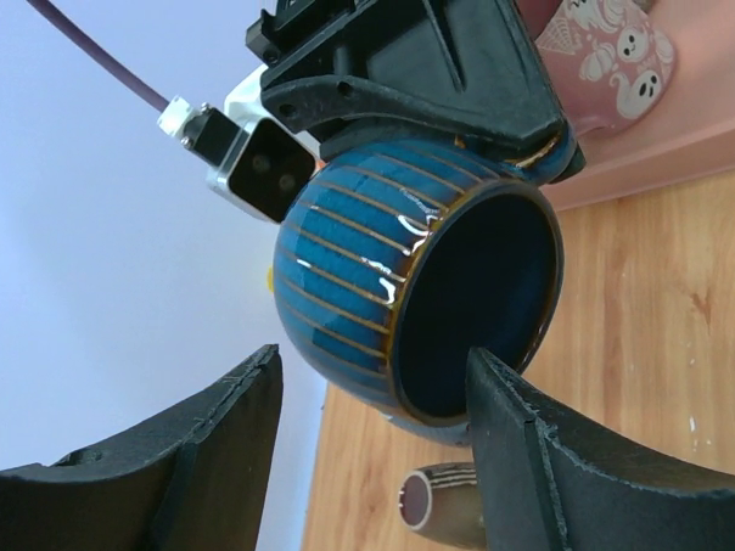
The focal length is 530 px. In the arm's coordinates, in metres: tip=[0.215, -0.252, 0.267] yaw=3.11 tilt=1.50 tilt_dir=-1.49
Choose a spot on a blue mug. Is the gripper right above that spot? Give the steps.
Blue mug: pixel (416, 264)
Going straight down, the gripper lands at: (373, 358)
Error right in the image ≈ 0.036 m
Error up in the image ≈ 0.007 m
Image right, in the arm's axes = (cos(yaw), sin(yaw)) = (cos(3.11), sin(3.11)) = (-1.000, 0.032)
Image up, in the arm's axes = (-sin(yaw), cos(yaw)) = (-0.032, -1.000)
Move = error right × image right + error up × image up = 0.036 × (-1.000, 0.032) + 0.007 × (-0.032, -1.000) = (-0.036, -0.006) m
Target = tip + move = (0.215, -0.252) + (-0.036, -0.006) = (0.179, -0.258) m
Length of the move = √((-0.036)² + (-0.006)²) = 0.036 m
Lined up (within 0.02 m)? 0.036 ≥ 0.02, so no
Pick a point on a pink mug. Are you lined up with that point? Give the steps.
Pink mug: pixel (606, 54)
Going straight down, the gripper lands at: (373, 358)
Error right in the image ≈ 0.020 m
Error up in the image ≈ 0.248 m
Image right, in the arm's axes = (cos(yaw), sin(yaw)) = (cos(3.11), sin(3.11)) = (-1.000, 0.032)
Image up, in the arm's axes = (-sin(yaw), cos(yaw)) = (-0.032, -1.000)
Move = error right × image right + error up × image up = 0.020 × (-1.000, 0.032) + 0.248 × (-0.032, -1.000) = (-0.028, -0.247) m
Target = tip + move = (0.215, -0.252) + (-0.028, -0.247) = (0.187, -0.499) m
Length of the move = √((-0.028)² + (-0.247)²) = 0.249 m
Lined up (within 0.02 m)? 0.249 ≥ 0.02, so no
